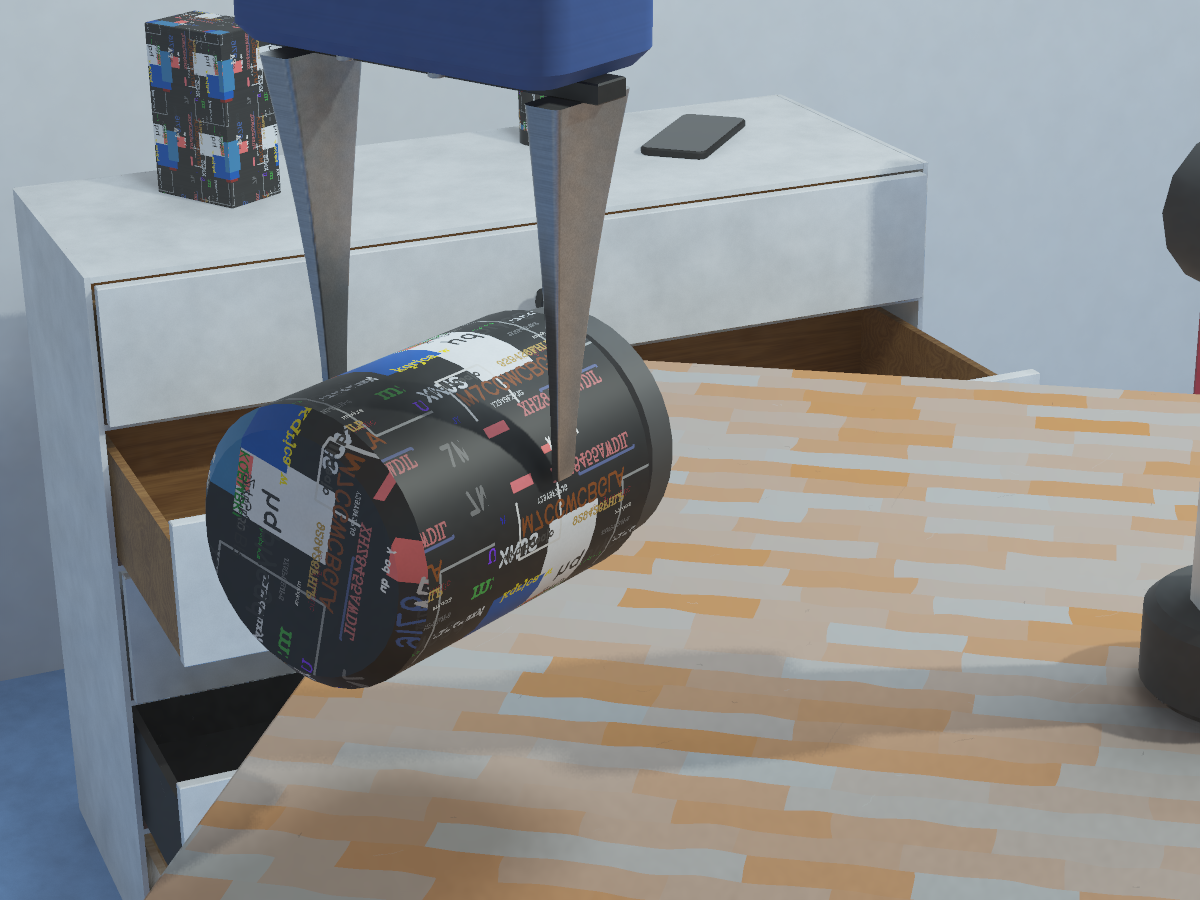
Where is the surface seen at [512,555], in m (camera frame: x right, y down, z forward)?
(-0.026, 0.031, 0.718)

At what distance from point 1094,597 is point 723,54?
2016 mm

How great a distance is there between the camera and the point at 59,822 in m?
2.515

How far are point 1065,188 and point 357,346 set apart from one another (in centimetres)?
134.2

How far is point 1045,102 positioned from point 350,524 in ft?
8.381

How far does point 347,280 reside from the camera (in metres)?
0.764

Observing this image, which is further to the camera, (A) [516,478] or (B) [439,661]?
(B) [439,661]

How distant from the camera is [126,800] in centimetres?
226.1

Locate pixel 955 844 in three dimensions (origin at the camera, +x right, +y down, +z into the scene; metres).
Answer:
(0.116, 0.128, 0.796)

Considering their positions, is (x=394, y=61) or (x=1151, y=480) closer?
(x=394, y=61)

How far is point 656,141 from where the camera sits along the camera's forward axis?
93.92 inches

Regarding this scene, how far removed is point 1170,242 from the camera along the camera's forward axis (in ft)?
2.789

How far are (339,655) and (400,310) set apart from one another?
145.2 cm

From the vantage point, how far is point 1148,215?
3247 millimetres

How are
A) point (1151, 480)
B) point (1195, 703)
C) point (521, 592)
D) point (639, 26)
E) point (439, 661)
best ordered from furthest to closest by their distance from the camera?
point (1151, 480), point (439, 661), point (1195, 703), point (521, 592), point (639, 26)

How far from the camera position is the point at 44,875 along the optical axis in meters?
2.420

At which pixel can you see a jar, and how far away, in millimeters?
(428, 495), 689 millimeters

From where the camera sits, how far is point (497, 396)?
2.383 ft
